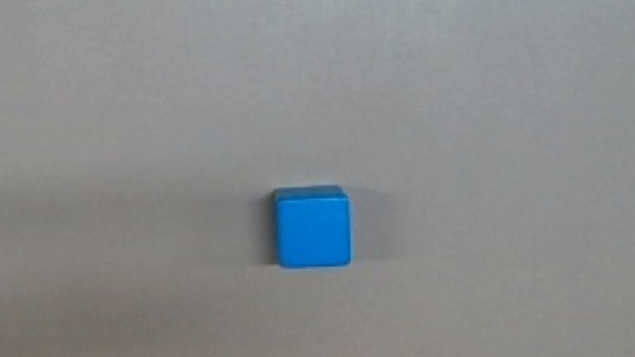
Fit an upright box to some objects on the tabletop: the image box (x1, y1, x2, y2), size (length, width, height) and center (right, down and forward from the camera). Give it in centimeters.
blue cube: [273, 185, 353, 269]; [5.2, 5.2, 5.1]; [-0.5, 3.2, 61.6] cm

